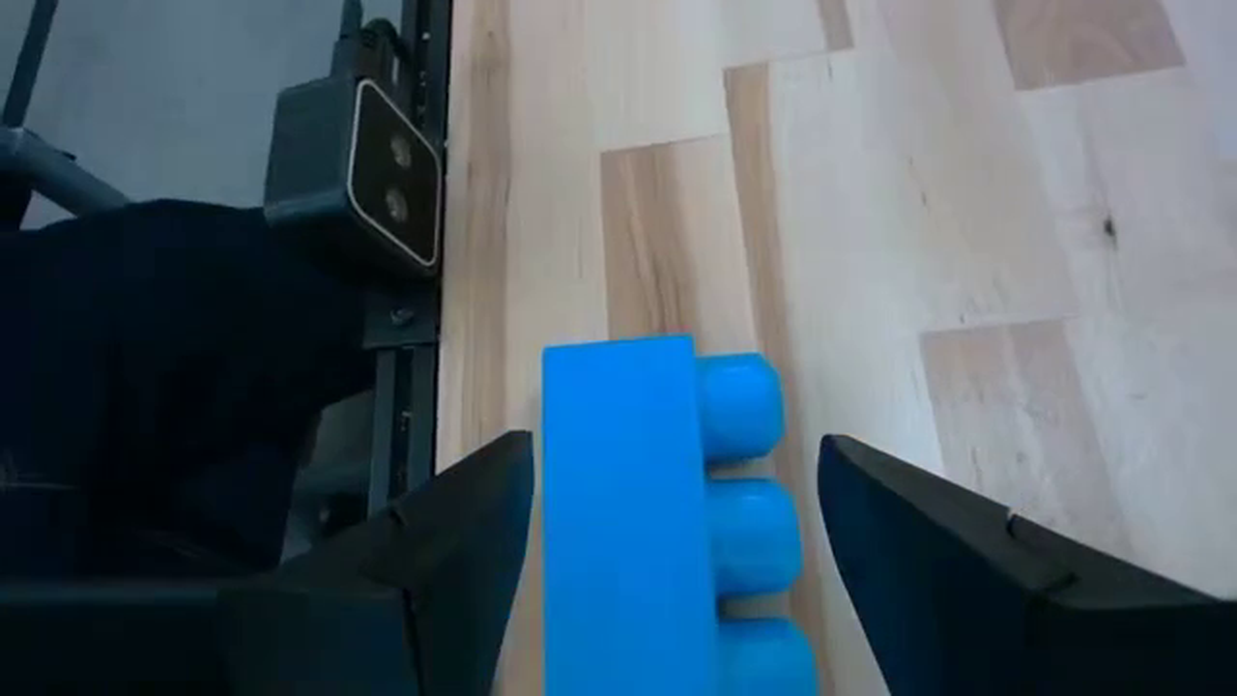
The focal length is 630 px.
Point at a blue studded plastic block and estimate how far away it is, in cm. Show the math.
Position in the image: (667, 540)
Endpoints: (543, 519), (792, 515)
Size in the image = √((792 − 543)² + (519 − 515)²) = 249 px
Real size ≈ 5.8 cm
Distance from the camera = focal length × real size ÷ size in the image = 630 × 5.8 ÷ 249 = 14.7 cm
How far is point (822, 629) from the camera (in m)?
0.159
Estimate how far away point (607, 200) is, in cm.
20.6
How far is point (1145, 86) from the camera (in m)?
0.185
